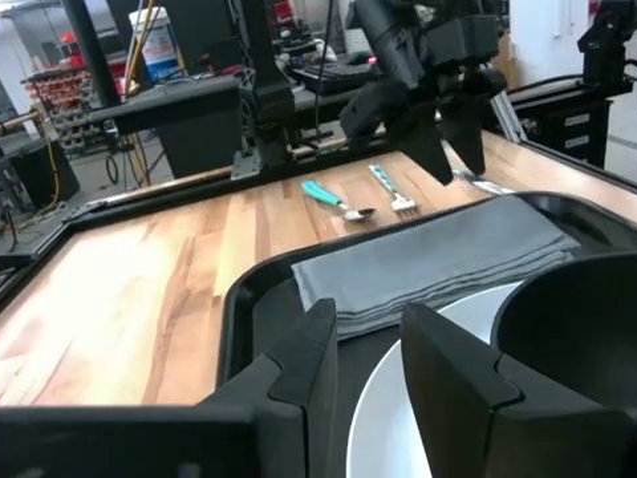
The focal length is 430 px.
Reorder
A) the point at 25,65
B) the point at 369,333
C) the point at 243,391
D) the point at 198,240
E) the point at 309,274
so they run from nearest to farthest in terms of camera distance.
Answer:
the point at 243,391, the point at 369,333, the point at 309,274, the point at 198,240, the point at 25,65

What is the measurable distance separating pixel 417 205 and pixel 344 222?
9.0 centimetres

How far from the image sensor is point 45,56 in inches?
160.88

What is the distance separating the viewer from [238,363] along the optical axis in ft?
1.053

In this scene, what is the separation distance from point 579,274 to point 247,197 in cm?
51.8

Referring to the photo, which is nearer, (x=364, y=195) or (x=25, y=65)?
(x=364, y=195)

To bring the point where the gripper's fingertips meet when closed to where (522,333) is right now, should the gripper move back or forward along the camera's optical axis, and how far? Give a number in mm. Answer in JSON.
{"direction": "forward", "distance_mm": 89}

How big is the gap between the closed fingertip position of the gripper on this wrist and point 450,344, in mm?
33

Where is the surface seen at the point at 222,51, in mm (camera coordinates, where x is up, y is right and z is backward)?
(490, -250, -1129)

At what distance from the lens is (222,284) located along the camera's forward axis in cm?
45.7

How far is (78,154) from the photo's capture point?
3789mm

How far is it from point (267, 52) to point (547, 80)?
510mm

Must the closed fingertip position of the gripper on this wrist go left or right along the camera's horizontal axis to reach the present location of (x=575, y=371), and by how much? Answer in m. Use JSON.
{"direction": "right", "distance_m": 0.120}

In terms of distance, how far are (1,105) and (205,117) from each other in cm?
387.3

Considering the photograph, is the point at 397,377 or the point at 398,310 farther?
the point at 398,310

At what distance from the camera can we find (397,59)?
372mm

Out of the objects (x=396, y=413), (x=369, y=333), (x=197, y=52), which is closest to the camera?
(x=396, y=413)

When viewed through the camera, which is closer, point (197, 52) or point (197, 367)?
point (197, 367)

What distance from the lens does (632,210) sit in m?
0.396

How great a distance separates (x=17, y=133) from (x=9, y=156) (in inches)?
17.42

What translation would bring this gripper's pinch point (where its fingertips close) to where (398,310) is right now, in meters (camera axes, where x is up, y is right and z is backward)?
(-0.037, 0.051, -0.233)

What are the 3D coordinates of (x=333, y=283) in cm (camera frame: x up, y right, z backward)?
(-4.0, 1.4, -38.8)

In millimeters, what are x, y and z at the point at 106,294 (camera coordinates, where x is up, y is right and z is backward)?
(-63, -243, -498)

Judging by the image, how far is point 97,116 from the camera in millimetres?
976

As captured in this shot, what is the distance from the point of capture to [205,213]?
651 mm

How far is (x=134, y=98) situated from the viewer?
1033mm

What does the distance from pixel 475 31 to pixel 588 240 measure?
20.7cm
